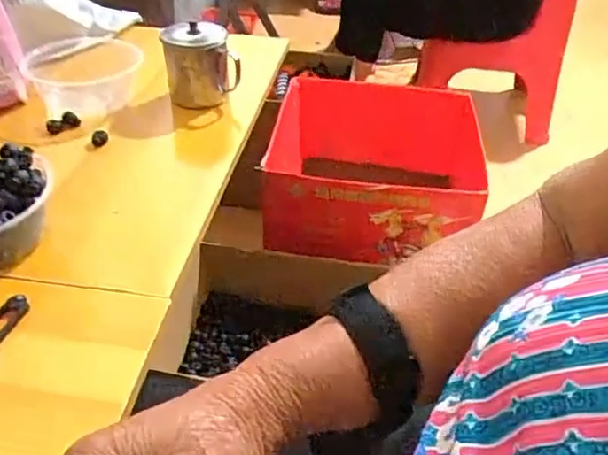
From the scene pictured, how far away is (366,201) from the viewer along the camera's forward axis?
899 millimetres

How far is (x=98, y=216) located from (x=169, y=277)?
0.328 ft

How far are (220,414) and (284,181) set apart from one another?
0.689 meters

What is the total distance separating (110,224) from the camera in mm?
621

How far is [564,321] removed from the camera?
0.196 meters

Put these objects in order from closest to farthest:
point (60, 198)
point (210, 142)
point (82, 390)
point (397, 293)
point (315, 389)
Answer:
point (315, 389) → point (397, 293) → point (82, 390) → point (60, 198) → point (210, 142)

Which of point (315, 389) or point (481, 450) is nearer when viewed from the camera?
point (481, 450)

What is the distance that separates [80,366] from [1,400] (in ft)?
0.178

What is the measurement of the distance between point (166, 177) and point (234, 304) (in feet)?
1.069

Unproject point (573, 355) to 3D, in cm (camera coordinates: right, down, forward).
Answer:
(8.5, 4.0, 18.2)

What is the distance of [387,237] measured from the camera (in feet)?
3.068

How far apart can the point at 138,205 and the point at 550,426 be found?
0.544 m

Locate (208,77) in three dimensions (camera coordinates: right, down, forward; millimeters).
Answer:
(-119, -188, 723)

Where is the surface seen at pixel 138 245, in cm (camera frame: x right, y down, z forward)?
(-18.0, 2.0, 63.1)

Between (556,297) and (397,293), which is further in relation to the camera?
(397,293)

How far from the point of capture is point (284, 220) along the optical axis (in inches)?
38.73

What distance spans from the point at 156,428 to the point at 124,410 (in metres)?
0.180

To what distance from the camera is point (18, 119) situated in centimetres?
72.5

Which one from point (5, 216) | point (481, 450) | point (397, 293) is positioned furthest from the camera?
point (5, 216)

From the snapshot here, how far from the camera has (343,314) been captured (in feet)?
0.956

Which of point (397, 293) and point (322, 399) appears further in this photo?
point (397, 293)

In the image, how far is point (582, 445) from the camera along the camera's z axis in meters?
0.163

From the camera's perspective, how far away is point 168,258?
0.638m
